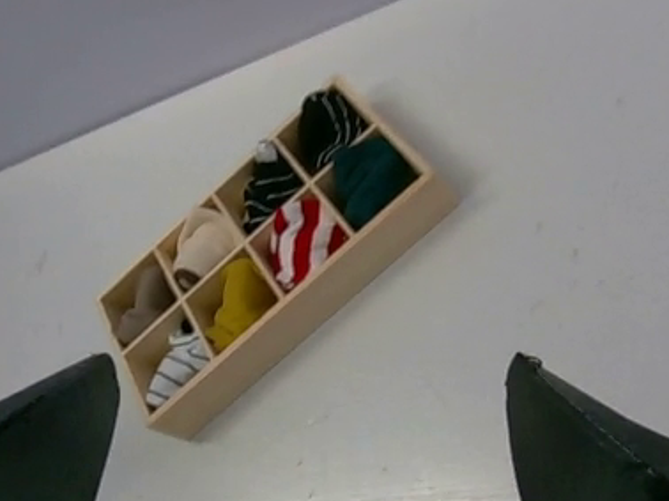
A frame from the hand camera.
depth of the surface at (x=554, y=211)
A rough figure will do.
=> 53 centimetres
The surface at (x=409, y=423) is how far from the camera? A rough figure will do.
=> 51 centimetres
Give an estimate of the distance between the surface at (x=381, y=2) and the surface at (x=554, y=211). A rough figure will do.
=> 32 centimetres
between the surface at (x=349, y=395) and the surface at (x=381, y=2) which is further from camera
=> The surface at (x=381, y=2)
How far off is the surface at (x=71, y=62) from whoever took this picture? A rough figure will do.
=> 78 centimetres
